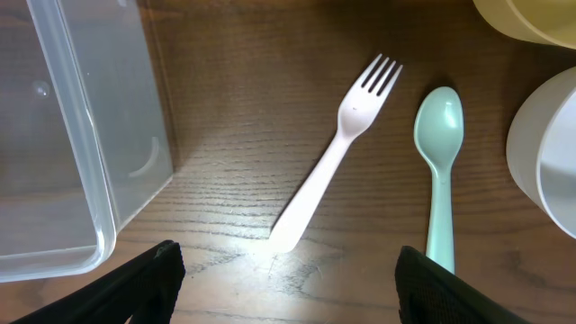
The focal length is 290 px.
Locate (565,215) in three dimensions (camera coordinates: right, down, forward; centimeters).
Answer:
(18.3, 3.6, 18.9)

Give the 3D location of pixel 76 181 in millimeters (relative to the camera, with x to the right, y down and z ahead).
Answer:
(-165, 16, 229)

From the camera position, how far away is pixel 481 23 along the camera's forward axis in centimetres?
18.8

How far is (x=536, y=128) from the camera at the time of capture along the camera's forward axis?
0.556ft

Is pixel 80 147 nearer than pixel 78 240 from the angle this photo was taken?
Yes

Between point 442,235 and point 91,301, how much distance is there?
226mm

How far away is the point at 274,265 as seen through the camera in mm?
240

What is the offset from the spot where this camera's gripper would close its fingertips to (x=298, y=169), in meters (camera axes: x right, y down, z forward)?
(0.010, -0.028, 0.124)

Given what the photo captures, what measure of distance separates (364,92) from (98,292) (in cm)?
18.1

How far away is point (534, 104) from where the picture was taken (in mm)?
184

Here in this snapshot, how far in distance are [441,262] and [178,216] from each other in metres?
0.209

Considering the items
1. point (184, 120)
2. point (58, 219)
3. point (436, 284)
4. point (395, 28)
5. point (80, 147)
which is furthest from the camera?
point (58, 219)

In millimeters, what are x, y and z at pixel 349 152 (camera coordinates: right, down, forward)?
(47, -6, 214)

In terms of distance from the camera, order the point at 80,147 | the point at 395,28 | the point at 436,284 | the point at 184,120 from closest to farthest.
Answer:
the point at 436,284
the point at 80,147
the point at 395,28
the point at 184,120

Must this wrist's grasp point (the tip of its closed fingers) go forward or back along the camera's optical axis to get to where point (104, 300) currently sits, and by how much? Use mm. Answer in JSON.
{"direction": "back", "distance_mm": 32}

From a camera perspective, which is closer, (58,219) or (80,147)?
(80,147)

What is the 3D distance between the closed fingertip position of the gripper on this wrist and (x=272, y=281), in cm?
16.4

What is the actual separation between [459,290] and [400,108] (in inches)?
6.27

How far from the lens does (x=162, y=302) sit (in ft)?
0.276

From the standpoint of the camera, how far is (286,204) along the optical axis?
8.92 inches

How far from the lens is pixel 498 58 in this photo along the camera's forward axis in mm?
193

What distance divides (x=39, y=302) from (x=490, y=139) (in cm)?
39.9

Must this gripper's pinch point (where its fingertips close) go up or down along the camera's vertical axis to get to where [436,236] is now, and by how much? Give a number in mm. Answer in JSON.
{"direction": "down", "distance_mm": 22}

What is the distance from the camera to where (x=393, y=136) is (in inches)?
8.23

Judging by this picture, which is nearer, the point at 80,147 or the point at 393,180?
the point at 80,147

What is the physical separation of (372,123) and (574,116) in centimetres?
13.5

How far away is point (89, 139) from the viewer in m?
0.117
